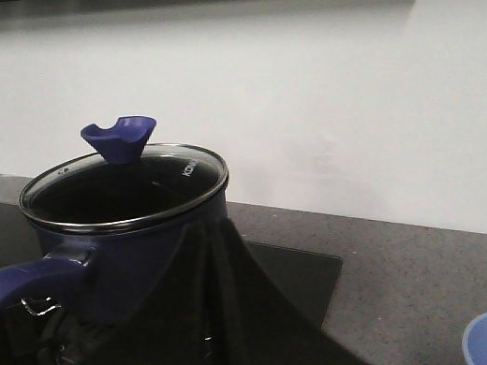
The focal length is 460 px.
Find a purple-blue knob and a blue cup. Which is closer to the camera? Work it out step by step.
Purple-blue knob: pixel (121, 142), depth ~ 35.3 cm
Blue cup: pixel (485, 334), depth ~ 25.8 cm
Compare the depths: 25.8 < 35.3
Closer to the camera: blue cup
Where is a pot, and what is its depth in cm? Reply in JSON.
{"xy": [107, 234], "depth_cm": 30.5}
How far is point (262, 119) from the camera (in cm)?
58.8
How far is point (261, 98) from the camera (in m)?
0.579
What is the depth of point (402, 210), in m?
0.548
